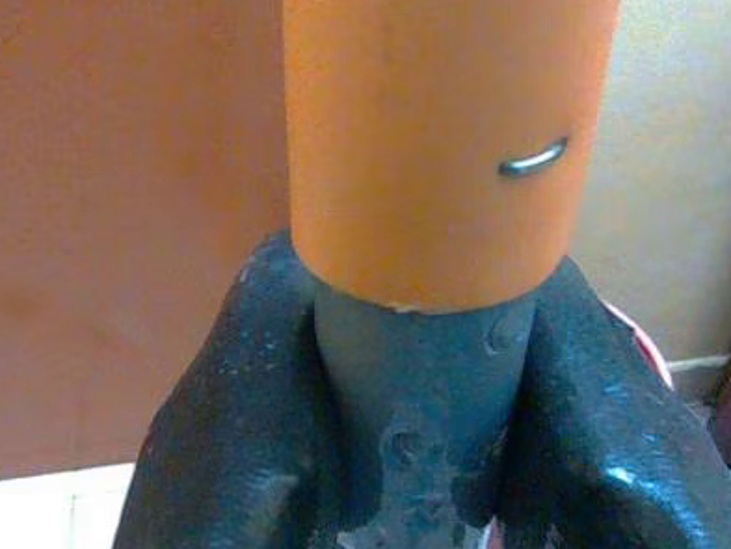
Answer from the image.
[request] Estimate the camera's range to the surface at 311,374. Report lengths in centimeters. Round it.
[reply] Approximately 7 cm.
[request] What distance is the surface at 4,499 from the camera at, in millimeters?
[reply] It's 916 mm away.
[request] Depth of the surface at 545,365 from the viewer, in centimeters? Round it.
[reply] Somewhere near 7 cm.
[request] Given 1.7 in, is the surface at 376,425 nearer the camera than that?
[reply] no
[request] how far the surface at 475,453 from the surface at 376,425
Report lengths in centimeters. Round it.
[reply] About 1 cm, straight-line.
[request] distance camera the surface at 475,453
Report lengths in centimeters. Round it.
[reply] The depth is 7 cm.
